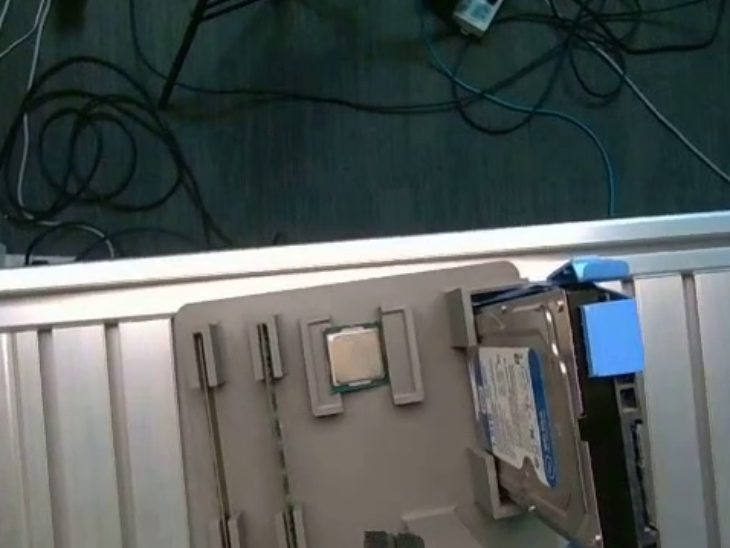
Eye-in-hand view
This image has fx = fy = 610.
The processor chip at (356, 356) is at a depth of 0.353 meters.
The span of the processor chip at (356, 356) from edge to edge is 0.033 meters.
